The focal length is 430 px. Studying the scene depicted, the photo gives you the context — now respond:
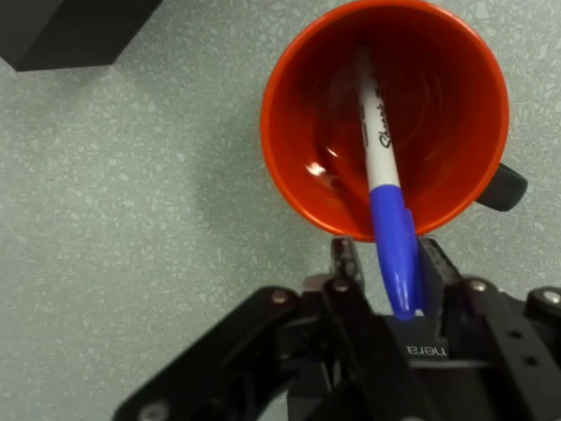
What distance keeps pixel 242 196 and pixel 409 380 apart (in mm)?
193

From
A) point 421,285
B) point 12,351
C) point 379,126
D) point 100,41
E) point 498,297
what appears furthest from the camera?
point 12,351

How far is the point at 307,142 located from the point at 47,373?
0.27 meters

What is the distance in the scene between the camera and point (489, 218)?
9.65 inches

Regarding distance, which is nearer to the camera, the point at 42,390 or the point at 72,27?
the point at 72,27

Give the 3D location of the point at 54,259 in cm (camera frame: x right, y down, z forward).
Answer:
(-15.1, 3.3, 29.6)

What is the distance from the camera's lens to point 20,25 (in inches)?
6.65

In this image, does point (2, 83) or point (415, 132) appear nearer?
point (415, 132)

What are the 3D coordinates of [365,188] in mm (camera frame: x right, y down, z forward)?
(44, -11, 218)

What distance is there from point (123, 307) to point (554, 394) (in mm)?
280

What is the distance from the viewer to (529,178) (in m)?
0.23

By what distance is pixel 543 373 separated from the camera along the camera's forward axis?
0.08 meters

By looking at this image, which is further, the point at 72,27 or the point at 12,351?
the point at 12,351

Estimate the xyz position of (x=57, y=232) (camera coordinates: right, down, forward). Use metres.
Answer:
(-0.145, 0.014, 0.289)

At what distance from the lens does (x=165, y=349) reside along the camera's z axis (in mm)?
310

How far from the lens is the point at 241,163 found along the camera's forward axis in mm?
255

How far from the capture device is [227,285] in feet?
0.94

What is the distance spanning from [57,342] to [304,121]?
24.9 centimetres

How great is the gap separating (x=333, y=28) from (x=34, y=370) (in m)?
0.33

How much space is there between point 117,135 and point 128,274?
0.09 meters

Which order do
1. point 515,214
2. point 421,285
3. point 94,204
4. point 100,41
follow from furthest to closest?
point 94,204 > point 515,214 > point 100,41 > point 421,285

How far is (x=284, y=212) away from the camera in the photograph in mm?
262

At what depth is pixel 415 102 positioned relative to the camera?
217 millimetres
